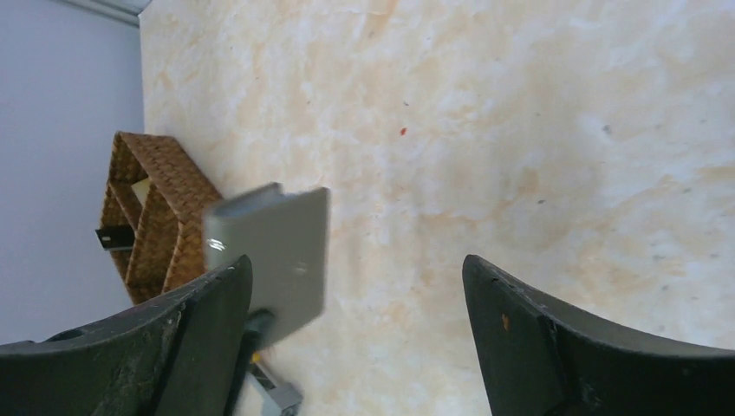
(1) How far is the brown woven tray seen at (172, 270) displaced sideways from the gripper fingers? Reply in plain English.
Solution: Close to 23.7 cm to the left.
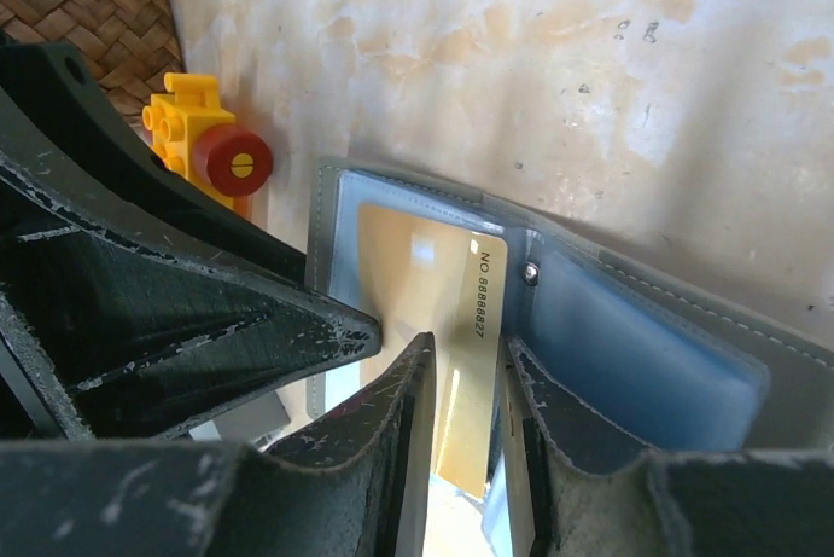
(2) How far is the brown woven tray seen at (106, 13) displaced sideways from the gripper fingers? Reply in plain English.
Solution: Close to 15.5 cm to the left.
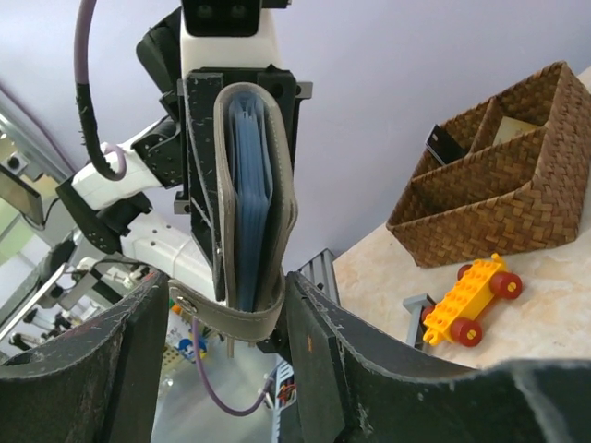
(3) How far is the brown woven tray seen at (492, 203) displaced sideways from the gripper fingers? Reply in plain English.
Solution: Close to 27.0 cm to the right.
